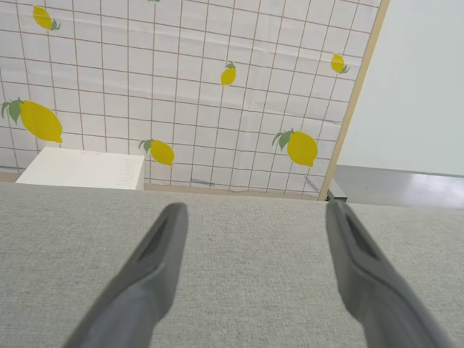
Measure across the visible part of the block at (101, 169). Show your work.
Physical size ≈ 23.0 cm
Edge pixels: (28, 164), (142, 172)
Size in the image = √((142 − 28)² + (172 − 164)²) = 114 px
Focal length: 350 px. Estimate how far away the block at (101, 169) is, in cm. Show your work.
Depth = focal length × physical size ÷ size in the image = 350 × 23.0 ÷ 114 = 70.6 cm
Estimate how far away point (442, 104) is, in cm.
103.0
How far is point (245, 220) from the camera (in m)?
0.303
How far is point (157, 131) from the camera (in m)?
0.784
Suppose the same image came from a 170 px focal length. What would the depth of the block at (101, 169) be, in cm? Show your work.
Depth = focal length × physical size ÷ size in the image = 170 × 23.0 ÷ 114 = 34.3 cm
